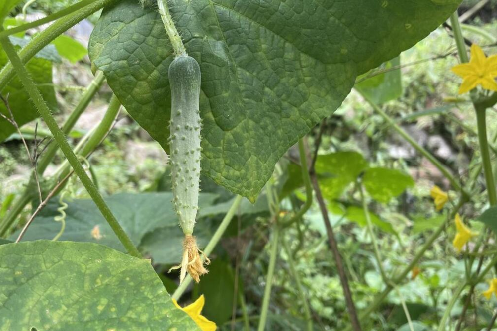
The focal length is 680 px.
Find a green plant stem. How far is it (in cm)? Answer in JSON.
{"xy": [412, 263], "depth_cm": 40.9}
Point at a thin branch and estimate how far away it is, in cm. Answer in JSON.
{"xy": [336, 254], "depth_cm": 41.9}
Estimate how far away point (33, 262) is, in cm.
26.5
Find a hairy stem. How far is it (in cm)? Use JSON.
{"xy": [210, 244], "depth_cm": 36.4}
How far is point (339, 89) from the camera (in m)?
0.299
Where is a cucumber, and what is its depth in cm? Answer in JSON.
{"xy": [187, 158], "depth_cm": 26.4}
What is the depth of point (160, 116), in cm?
28.3
